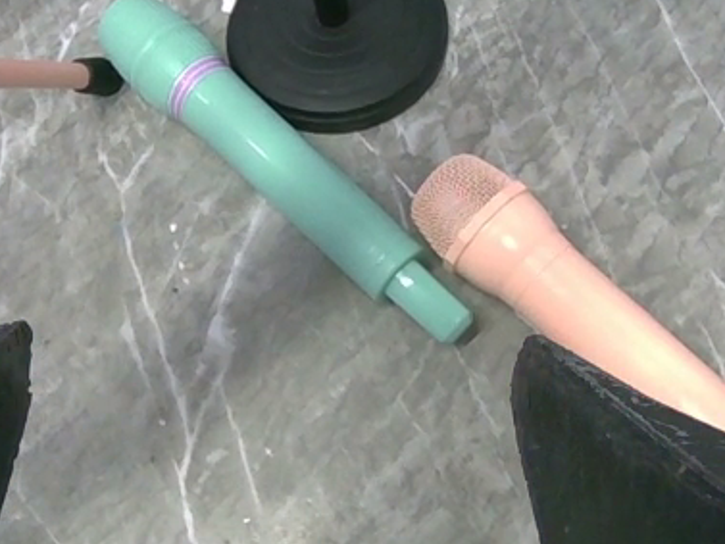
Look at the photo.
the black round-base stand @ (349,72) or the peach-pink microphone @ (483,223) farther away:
black round-base stand
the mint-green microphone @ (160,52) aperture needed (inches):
1.2
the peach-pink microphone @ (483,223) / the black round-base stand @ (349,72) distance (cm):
11.8
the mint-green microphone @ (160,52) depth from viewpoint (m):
0.402
